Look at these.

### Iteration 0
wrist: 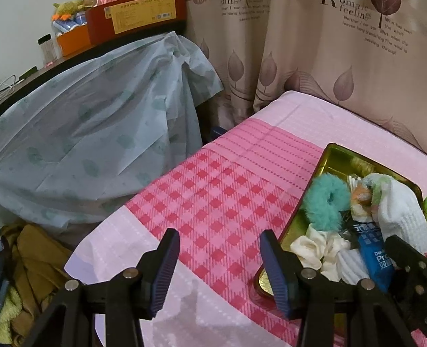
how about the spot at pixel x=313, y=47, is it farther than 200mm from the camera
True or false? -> true
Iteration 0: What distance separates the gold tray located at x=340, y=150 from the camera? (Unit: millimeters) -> 260

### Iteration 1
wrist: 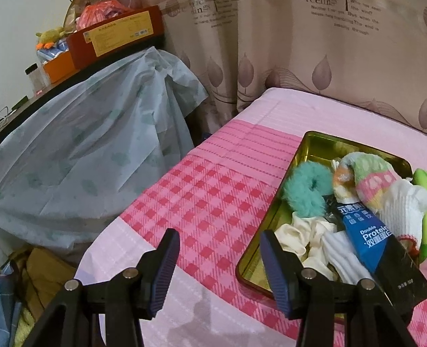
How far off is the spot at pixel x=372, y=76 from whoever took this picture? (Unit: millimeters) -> 334
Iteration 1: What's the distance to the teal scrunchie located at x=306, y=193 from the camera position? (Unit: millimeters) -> 222
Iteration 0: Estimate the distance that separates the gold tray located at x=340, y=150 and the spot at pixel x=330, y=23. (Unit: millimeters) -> 343
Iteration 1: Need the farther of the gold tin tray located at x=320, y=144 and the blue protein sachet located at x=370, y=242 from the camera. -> gold tin tray
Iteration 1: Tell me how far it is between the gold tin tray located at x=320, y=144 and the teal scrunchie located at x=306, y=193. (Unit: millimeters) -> 103
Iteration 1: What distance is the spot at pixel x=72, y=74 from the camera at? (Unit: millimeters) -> 484
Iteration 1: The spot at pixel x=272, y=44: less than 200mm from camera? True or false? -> false
